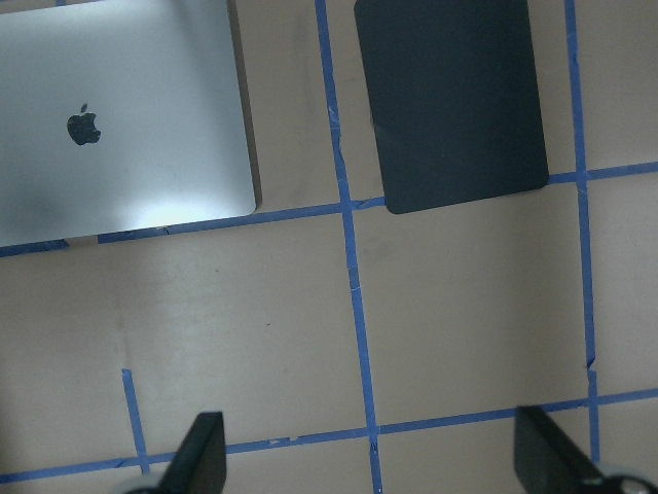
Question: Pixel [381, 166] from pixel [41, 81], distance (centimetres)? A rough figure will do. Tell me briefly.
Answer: Best guess: 34 centimeters.

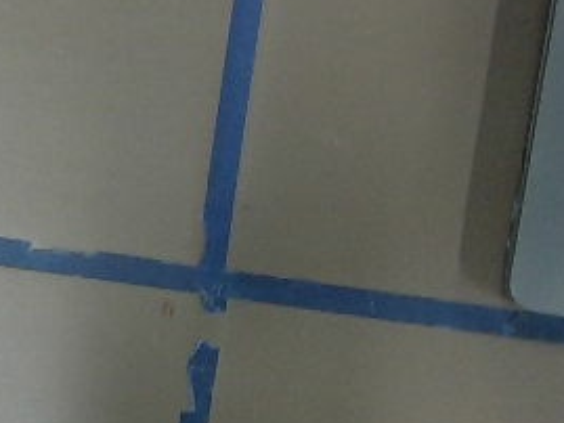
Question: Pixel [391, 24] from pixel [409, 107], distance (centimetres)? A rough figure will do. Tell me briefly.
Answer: Best guess: 3 centimeters.

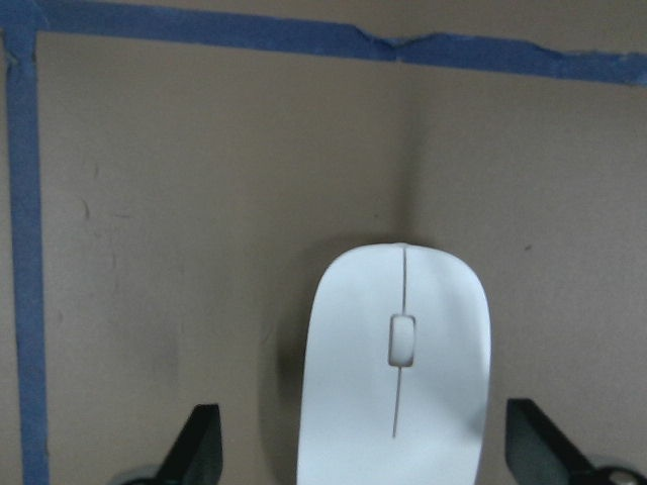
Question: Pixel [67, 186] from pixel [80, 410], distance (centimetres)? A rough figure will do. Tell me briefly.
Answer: Best guess: 8 centimeters.

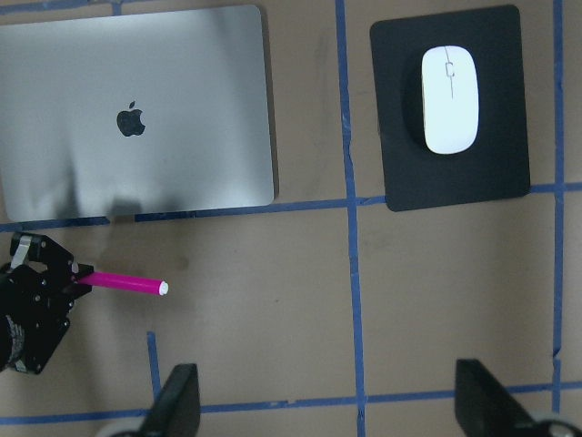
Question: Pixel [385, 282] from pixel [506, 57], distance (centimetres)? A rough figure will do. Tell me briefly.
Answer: Best guess: 29 centimeters.

